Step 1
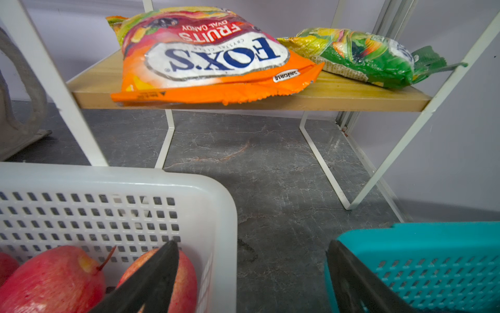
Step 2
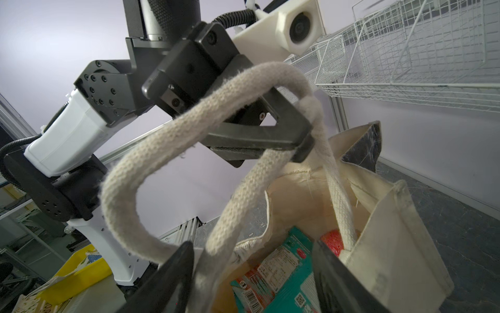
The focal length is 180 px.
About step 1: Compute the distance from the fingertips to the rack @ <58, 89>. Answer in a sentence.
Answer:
The rack @ <58, 89> is 14.4 cm away.
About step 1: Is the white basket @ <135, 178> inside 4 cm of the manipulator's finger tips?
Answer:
no
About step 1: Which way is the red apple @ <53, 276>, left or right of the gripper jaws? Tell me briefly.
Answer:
My answer: left.
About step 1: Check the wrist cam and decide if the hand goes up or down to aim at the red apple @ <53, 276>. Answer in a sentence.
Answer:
Move down in the image.
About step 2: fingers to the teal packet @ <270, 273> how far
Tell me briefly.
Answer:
Around 26.4 cm, I'd say.
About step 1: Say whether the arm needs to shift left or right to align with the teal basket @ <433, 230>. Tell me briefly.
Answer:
The teal basket @ <433, 230>? right.
